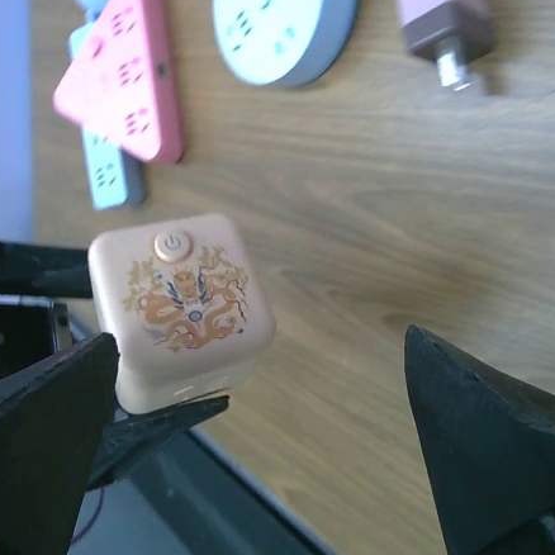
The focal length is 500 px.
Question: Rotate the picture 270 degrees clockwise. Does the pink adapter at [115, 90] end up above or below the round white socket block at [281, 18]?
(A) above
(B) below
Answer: (B) below

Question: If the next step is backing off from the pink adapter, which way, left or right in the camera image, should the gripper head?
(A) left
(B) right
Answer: (B) right

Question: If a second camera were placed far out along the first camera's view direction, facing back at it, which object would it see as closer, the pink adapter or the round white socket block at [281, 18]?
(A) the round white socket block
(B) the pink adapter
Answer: (B) the pink adapter

